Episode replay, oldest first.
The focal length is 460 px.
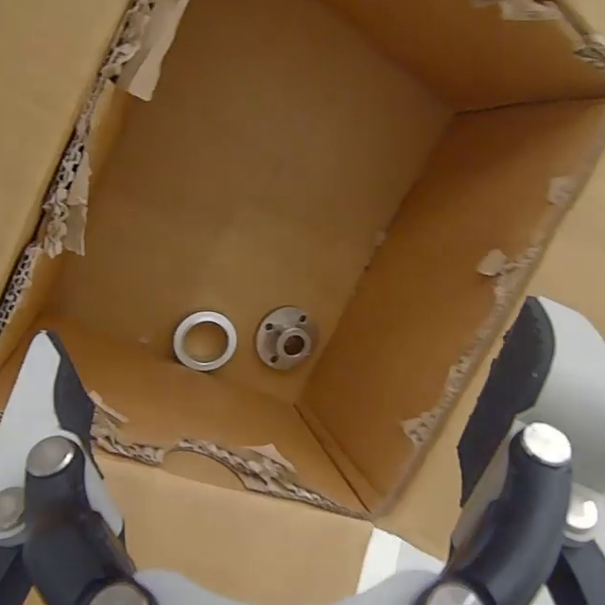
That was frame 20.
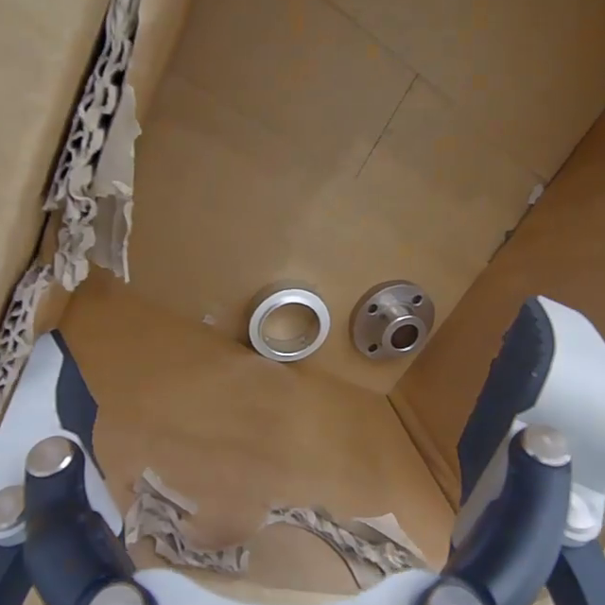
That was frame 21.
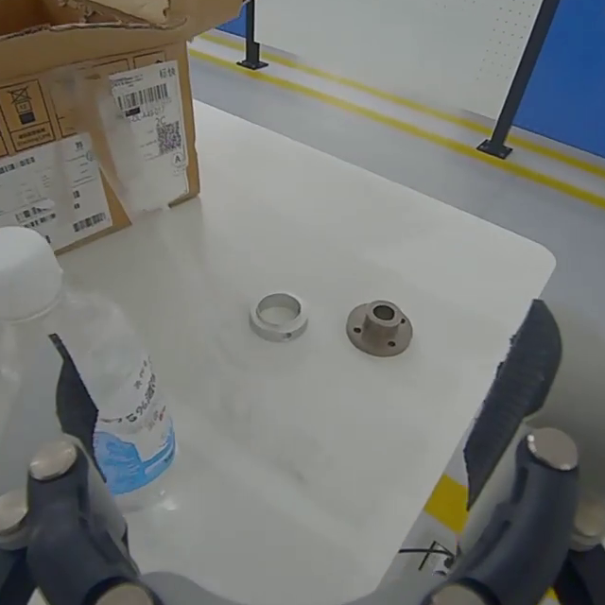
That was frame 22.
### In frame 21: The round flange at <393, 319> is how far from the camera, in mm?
282

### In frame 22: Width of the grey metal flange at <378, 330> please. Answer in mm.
54

